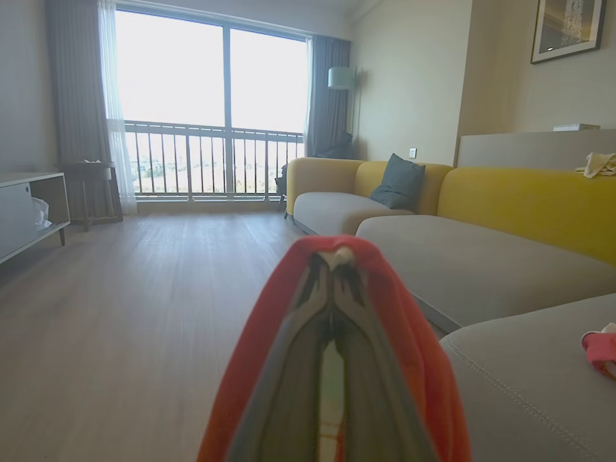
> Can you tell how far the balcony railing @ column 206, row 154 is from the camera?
3.40 meters.
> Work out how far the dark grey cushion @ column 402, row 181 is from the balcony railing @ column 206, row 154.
2.21 meters.
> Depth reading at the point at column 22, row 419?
0.84 meters.
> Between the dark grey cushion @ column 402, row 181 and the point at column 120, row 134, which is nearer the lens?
The dark grey cushion @ column 402, row 181.
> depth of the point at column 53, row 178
2.07 meters.
